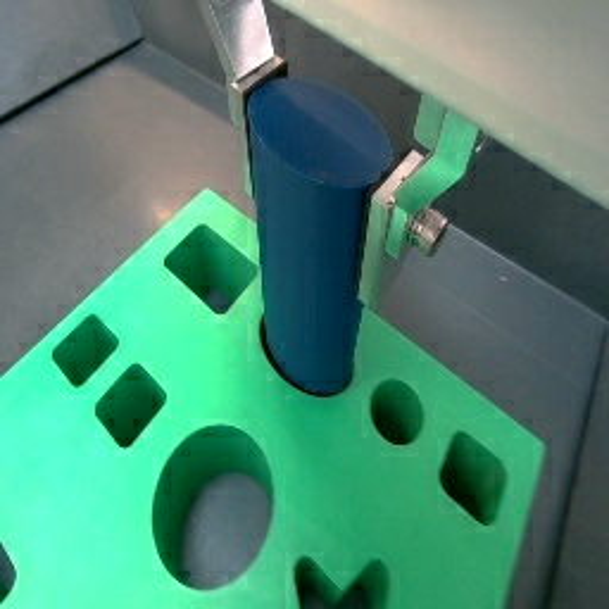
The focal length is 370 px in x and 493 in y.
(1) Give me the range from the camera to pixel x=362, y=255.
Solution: 0.127 metres, roughly.
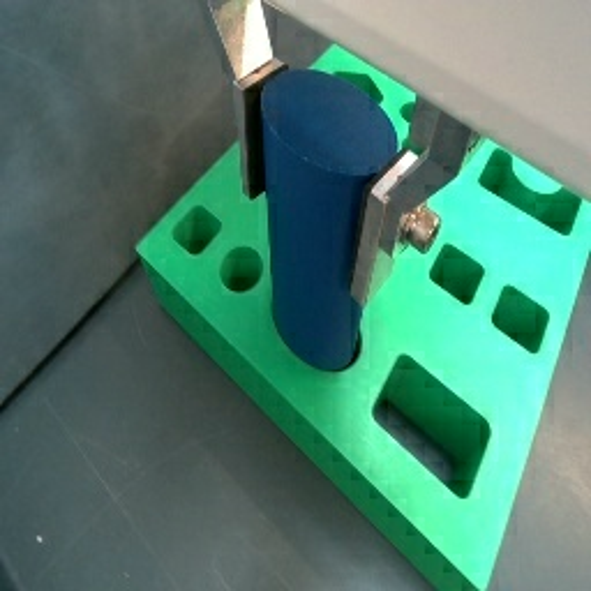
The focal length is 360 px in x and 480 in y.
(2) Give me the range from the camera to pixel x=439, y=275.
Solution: 0.245 metres, roughly.
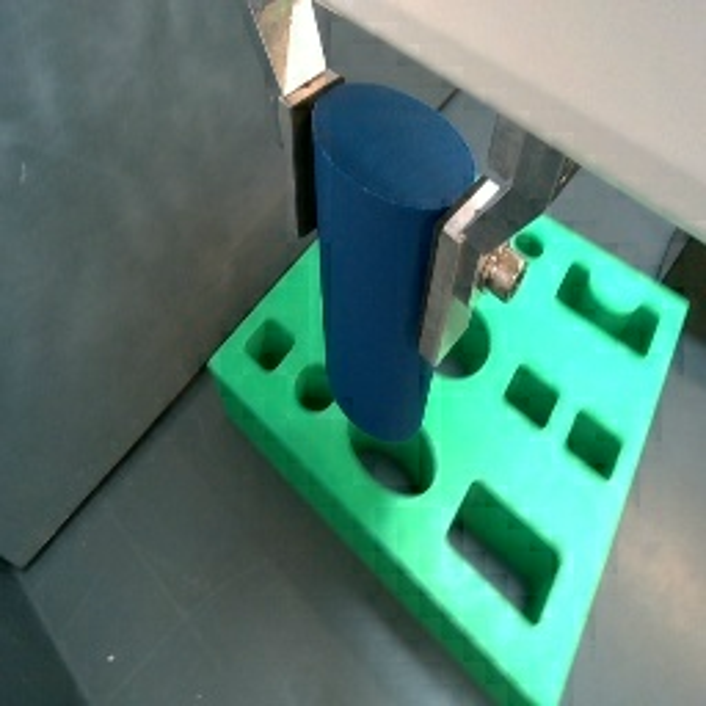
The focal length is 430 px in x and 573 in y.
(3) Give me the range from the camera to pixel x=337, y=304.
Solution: 0.154 metres, roughly.
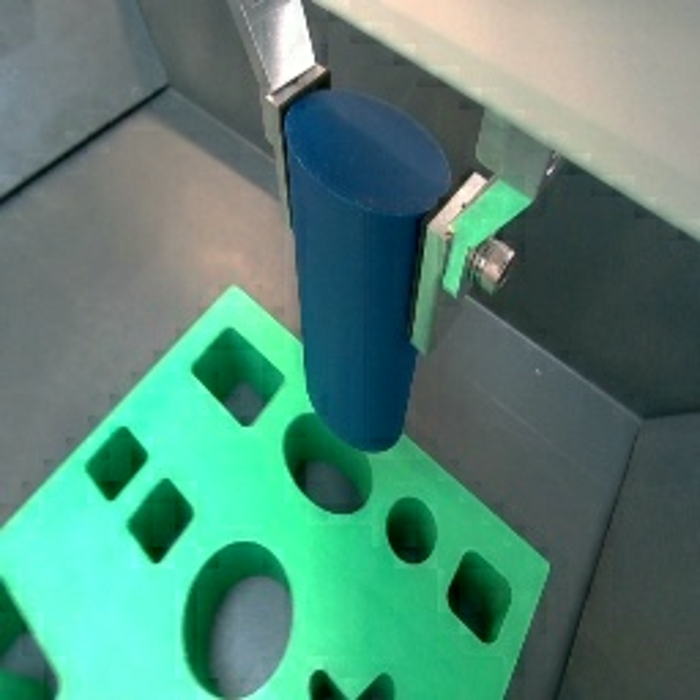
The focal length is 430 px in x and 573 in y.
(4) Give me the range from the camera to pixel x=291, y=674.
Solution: 0.190 metres, roughly.
